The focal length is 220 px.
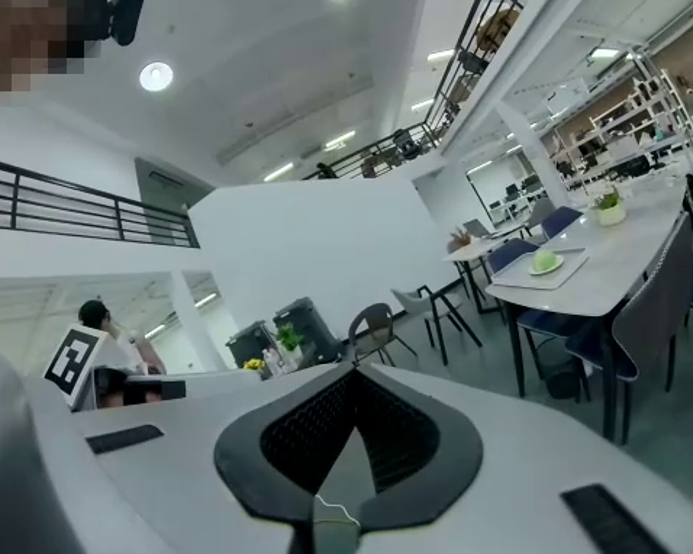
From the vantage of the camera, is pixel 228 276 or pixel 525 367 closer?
pixel 525 367

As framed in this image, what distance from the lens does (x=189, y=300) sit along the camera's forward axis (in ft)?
9.984

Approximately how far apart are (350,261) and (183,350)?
5131 millimetres

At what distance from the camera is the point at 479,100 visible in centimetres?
270.3

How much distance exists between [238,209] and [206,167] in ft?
10.012

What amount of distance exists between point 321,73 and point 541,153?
537.4 cm

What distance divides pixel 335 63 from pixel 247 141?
11.102ft

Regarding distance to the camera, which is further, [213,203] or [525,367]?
[213,203]

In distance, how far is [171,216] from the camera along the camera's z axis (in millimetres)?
3683

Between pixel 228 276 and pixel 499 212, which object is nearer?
pixel 228 276

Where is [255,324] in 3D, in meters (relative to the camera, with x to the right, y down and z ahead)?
(-1.412, 0.747, 3.287)

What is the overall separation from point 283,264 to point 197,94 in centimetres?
445.3

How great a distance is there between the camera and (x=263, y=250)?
3607 millimetres

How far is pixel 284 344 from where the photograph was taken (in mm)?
1839

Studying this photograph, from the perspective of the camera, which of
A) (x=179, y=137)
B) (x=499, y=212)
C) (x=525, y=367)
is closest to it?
(x=525, y=367)

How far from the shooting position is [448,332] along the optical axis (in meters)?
2.327

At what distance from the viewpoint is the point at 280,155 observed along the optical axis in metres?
6.788

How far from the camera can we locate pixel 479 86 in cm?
243.8

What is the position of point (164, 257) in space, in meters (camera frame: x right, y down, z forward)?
(-2.838, -0.256, 2.866)

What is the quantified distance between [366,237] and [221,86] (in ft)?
15.842

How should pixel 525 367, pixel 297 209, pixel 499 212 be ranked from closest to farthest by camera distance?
1. pixel 525 367
2. pixel 297 209
3. pixel 499 212

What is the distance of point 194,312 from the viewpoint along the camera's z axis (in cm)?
301.9

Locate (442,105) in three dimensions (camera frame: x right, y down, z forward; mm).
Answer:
(2288, -4075, 4042)
